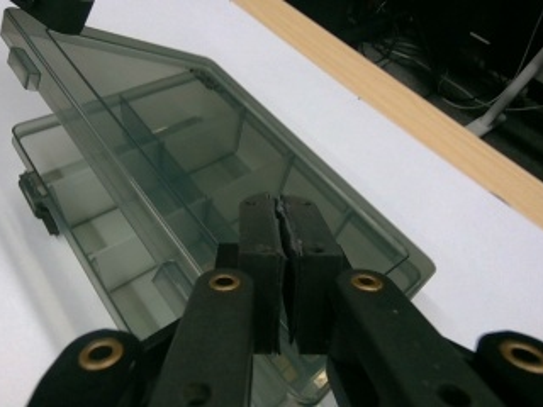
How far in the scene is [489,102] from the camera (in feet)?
5.440

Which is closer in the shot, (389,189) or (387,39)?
(389,189)

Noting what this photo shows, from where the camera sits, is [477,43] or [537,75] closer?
[537,75]

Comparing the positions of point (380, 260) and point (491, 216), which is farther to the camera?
point (491, 216)

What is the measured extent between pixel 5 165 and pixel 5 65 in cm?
11.1

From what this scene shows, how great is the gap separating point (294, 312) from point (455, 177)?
274mm

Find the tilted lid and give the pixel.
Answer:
(165, 109)

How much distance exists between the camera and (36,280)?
186 mm

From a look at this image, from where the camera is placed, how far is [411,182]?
0.295 meters

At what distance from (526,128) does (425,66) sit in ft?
1.615

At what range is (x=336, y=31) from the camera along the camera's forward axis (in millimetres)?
1538

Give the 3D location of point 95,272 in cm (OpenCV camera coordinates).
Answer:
(-7.6, 3.0, 15.5)

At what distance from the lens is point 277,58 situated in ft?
1.199

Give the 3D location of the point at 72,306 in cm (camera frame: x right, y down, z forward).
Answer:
(-10.3, 5.3, 18.3)

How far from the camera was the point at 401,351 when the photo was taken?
0.178ft

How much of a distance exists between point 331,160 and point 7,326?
23.3 centimetres

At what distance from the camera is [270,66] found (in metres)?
0.353

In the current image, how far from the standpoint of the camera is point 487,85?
174.0 cm
